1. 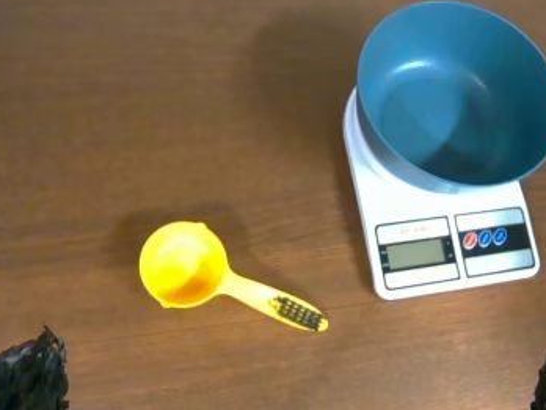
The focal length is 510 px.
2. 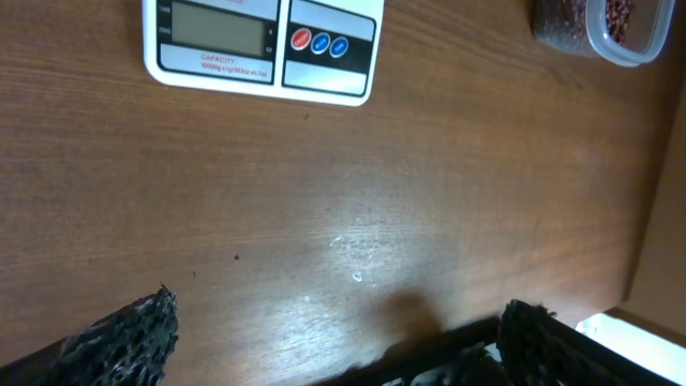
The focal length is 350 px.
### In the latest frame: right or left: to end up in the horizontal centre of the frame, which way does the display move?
Right

